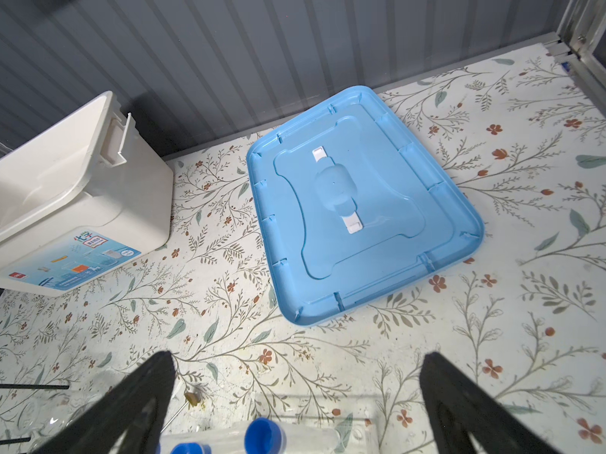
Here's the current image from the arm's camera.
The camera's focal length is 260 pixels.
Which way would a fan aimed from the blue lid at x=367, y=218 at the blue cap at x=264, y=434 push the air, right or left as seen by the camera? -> left
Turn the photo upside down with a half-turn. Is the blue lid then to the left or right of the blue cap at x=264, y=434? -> left
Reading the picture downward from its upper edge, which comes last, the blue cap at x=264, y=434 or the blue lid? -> the blue cap
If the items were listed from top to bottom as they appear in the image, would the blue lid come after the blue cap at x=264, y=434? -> no
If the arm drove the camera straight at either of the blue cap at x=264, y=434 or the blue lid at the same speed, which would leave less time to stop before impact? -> the blue cap
